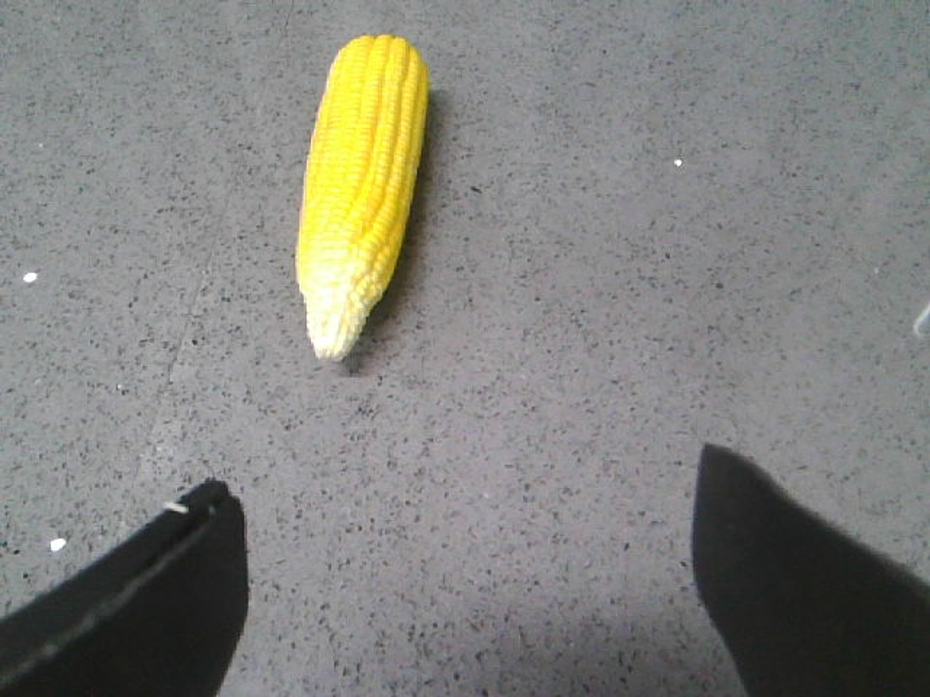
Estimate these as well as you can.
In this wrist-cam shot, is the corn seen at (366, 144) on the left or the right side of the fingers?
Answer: left
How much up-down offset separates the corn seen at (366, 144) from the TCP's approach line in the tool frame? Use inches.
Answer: up by 1.5 in
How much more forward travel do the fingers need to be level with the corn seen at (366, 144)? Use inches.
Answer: ~8.9 in
